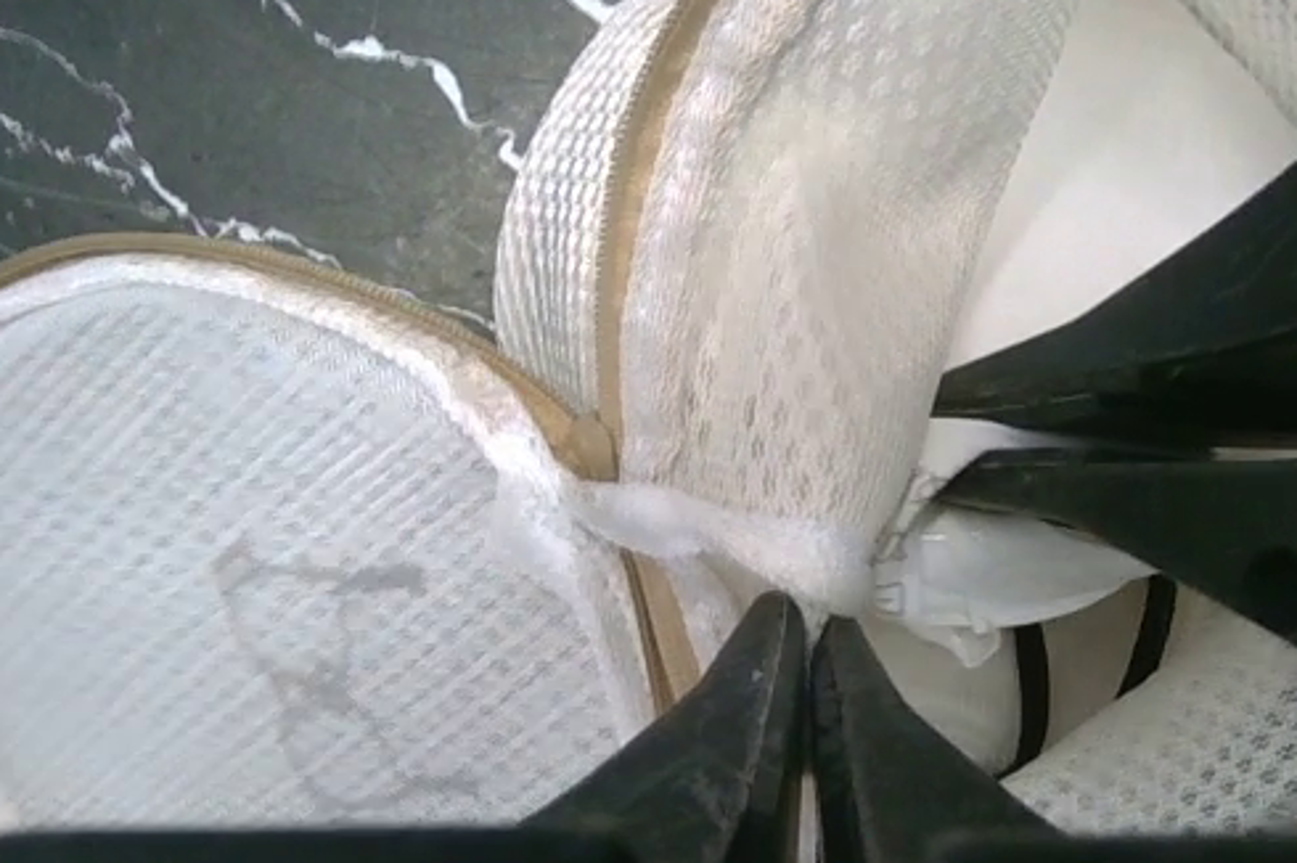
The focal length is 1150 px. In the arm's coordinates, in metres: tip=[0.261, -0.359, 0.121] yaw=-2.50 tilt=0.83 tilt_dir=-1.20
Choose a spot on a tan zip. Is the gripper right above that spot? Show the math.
Tan zip: pixel (668, 655)
Where the gripper would land: (688, 516)
Error right in the image ~ -0.018 m
Error up in the image ~ -0.007 m
Image right, in the arm's axes = (cos(yaw), sin(yaw)) = (cos(-2.50), sin(-2.50)) = (-0.801, -0.598)
Image up, in the arm's axes = (-sin(yaw), cos(yaw)) = (0.598, -0.801)
Move = error right * image right + error up * image up = -0.018 * (-0.801, -0.598) + (-0.007) * (0.598, -0.801) = (0.010, 0.016) m
Target = tip + move = (0.261, -0.359) + (0.010, 0.016) = (0.271, -0.343) m
Length of the move = sqrt(0.010**2 + 0.016**2) = 0.019 m
Lined up (within 0.02 m)? 0.019 < 0.02, so yes
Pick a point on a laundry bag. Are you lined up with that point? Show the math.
Laundry bag: pixel (311, 557)
Where the gripper would land: (688, 516)
Error right in the image ~ -0.070 m
Error up in the image ~ 0.001 m
Image right, in the arm's axes = (cos(yaw), sin(yaw)) = (cos(-2.50), sin(-2.50)) = (-0.801, -0.598)
Image up, in the arm's axes = (-sin(yaw), cos(yaw)) = (0.598, -0.801)
Move = error right * image right + error up * image up = -0.070 * (-0.801, -0.598) + 0.001 * (0.598, -0.801) = (0.057, 0.041) m
Target = tip + move = (0.261, -0.359) + (0.057, 0.041) = (0.318, -0.318) m
Length of the move = sqrt(0.057**2 + 0.041**2) = 0.070 m
Lined up (within 0.02 m)? 0.070 >= 0.02, so no
